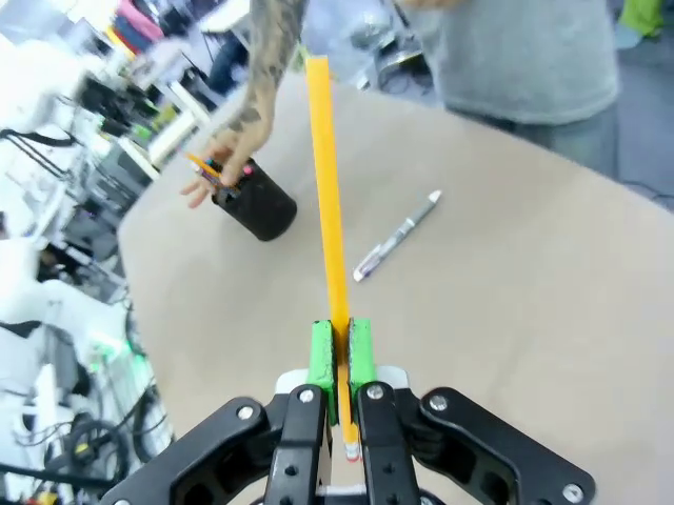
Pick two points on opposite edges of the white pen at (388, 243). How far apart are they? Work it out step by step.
Physical size ≈ 14.2 cm
Opposite edges: (355, 278), (440, 190)
Size in pixels = √((440 − 355)² + (278 − 190)²) = 122 px
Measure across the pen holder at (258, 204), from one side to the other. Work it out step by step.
Physical size ≈ 7.2 cm
Opposite edges: (239, 222), (276, 185)
Size in pixels = √((276 − 239)² + (222 − 185)²) = 52 px
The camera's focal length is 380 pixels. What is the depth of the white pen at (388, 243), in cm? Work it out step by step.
Depth = focal length × physical size / size in pixels = 380 × 14.2 / 122 = 44.2 cm
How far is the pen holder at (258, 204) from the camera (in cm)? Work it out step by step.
Depth = focal length × physical size / size in pixels = 380 × 7.2 / 52 = 52.6 cm
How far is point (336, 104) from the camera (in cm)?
64.6
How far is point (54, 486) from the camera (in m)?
0.657
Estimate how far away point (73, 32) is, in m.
3.002
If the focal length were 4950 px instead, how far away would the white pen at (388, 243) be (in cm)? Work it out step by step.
Depth = focal length × physical size / size in pixels = 4950 × 14.2 / 122 = 576.1 cm
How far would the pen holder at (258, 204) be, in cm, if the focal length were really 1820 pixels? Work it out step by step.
Depth = focal length × physical size / size in pixels = 1820 × 7.2 / 52 = 252.0 cm
